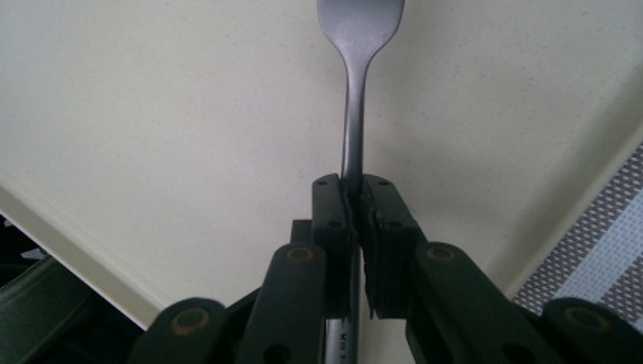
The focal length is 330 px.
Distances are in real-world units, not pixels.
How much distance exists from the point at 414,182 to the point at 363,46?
0.202ft

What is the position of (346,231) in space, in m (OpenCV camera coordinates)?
(0.006, 0.011, 0.074)

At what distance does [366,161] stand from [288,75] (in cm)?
4.7

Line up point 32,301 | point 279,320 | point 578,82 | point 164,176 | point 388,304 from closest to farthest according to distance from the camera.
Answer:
1. point 279,320
2. point 388,304
3. point 578,82
4. point 164,176
5. point 32,301

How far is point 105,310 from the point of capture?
1.210ft

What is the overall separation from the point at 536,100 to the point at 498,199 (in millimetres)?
34

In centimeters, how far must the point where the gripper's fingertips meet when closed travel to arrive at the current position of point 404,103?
4.1

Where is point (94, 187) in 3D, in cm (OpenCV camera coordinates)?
(-13.0, 0.3, 18.8)

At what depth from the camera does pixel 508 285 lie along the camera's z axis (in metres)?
0.120

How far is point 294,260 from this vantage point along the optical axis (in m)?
0.069

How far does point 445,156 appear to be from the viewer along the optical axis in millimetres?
118

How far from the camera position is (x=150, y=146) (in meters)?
0.167

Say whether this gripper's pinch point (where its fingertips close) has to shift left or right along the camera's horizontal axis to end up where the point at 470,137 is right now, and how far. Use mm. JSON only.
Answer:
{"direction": "right", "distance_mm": 43}

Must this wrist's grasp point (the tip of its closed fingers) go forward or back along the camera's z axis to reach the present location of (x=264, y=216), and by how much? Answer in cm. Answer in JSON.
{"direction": "forward", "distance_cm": 3.9}

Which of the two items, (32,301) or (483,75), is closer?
(483,75)

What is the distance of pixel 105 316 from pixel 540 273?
412 millimetres

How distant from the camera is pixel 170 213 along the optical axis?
171 mm

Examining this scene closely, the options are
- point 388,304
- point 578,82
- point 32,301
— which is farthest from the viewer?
point 32,301

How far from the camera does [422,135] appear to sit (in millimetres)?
119

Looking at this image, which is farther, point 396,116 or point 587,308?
point 396,116

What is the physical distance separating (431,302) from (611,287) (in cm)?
9.1

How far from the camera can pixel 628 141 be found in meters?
0.097

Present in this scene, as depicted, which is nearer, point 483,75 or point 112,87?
point 483,75

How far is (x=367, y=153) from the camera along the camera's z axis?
0.420 ft

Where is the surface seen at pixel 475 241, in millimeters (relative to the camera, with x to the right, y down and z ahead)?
(57, 22, 120)

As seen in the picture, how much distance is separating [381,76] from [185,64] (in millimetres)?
90

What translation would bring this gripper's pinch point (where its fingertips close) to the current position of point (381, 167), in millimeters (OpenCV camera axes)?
(14, -12, 15)
